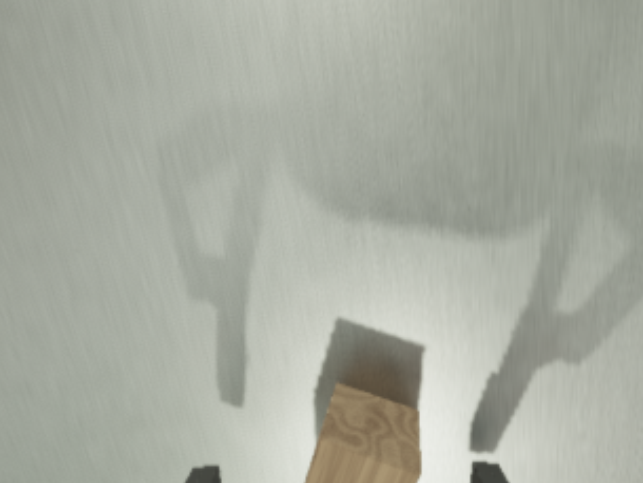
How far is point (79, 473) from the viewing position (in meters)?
0.20

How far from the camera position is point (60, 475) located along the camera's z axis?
20.3cm

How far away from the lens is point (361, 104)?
137mm

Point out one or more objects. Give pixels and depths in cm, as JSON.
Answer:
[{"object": "block", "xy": [363, 465], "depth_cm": 12.6}]

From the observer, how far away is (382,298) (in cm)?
14.9

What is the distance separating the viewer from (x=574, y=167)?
0.13 meters

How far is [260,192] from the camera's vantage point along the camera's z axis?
0.493 feet

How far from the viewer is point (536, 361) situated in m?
0.14

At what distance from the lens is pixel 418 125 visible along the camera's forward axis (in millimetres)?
134
